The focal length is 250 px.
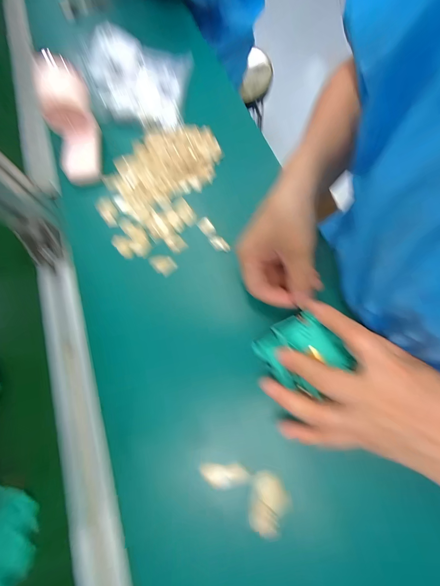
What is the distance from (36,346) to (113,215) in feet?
0.77

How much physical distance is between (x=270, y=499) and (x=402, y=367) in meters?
0.16

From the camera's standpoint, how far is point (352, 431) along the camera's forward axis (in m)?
0.19

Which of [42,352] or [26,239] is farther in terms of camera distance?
[42,352]

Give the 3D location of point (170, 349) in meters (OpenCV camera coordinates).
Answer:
(-0.134, 0.152, 0.674)

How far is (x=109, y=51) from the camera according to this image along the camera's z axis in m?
0.36

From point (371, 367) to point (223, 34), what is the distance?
0.78 m

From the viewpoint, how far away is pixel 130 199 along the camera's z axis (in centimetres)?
33.0

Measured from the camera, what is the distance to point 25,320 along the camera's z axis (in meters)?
0.37

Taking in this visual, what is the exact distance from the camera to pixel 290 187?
0.24 m

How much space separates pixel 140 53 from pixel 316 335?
46.4 centimetres

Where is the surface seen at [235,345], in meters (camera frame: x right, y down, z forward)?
(0.046, 0.152, 0.718)

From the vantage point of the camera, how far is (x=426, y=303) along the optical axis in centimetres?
16.6

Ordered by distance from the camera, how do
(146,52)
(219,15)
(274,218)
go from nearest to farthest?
(274,218), (146,52), (219,15)

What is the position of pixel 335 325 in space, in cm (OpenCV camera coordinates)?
(10.1, 2.9, 21.7)

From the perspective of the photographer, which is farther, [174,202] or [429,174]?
[174,202]

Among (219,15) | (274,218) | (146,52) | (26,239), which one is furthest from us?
(219,15)

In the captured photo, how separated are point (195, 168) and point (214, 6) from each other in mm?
457

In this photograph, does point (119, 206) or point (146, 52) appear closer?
point (119, 206)

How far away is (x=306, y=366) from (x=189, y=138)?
34.0cm

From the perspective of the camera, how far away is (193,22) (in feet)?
1.73

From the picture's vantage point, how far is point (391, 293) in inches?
7.47

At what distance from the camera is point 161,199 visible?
12.99 inches
